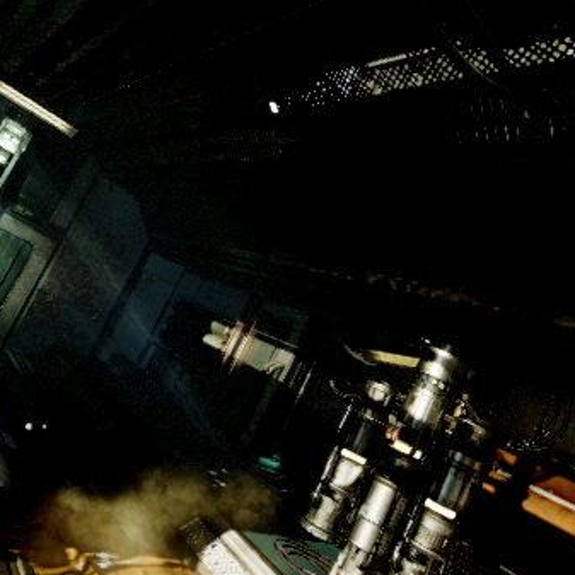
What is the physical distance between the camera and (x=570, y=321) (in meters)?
4.45

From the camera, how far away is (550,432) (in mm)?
5362

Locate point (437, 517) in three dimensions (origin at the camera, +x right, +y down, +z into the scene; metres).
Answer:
(1.19, 1.82, 4.25)

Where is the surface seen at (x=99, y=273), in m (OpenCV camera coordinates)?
(-4.09, -0.28, 12.12)

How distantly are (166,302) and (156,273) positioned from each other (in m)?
0.75

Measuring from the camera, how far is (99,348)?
12372 mm

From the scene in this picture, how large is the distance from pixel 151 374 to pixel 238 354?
3.33 meters

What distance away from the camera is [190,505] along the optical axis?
5.89 m

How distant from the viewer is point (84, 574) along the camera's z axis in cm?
404

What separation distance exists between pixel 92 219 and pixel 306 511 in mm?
7692

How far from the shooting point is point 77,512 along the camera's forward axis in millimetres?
5036

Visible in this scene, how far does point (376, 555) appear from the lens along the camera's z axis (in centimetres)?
453

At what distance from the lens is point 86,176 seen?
11668 mm

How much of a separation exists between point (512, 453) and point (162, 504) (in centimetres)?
380

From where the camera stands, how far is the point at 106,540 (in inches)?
190

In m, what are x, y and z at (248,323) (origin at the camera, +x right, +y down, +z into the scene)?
(-0.72, 0.68, 10.17)

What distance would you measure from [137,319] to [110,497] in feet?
23.1

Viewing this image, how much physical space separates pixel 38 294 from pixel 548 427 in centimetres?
996
